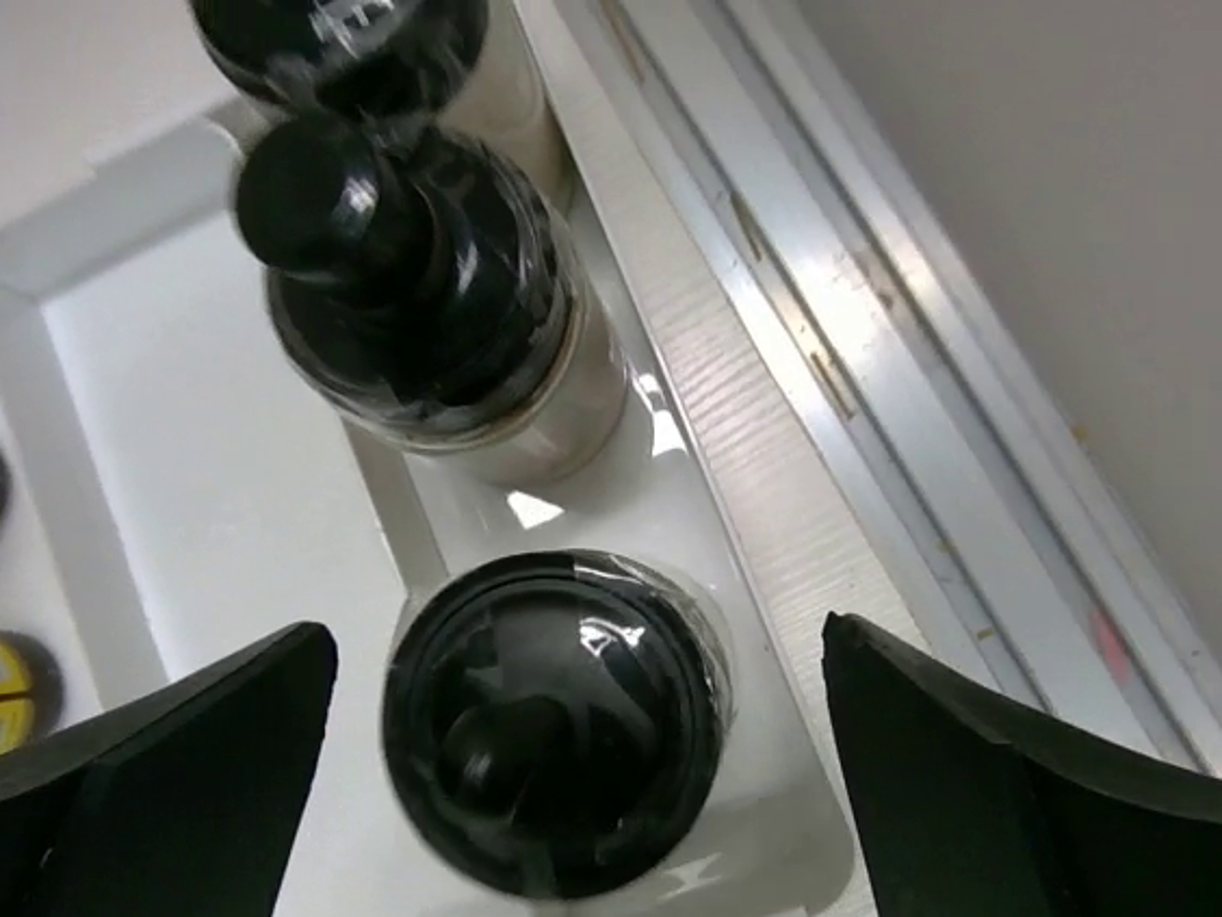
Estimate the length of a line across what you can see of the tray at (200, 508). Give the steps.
True span: about 21.7 cm
Edge pixels: (70, 692), (690, 446)
Span in pixels = sqrt((690 - 70)^2 + (692 - 446)^2) = 667 px
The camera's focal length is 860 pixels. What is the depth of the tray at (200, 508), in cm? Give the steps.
Depth = focal length * true span / span in pixels = 860 * 21.7 / 667 = 28.0 cm
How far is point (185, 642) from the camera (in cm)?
27.3
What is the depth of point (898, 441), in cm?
26.0
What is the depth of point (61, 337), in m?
0.29
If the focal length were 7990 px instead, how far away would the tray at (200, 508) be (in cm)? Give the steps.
Depth = focal length * true span / span in pixels = 7990 * 21.7 / 667 = 259.9 cm
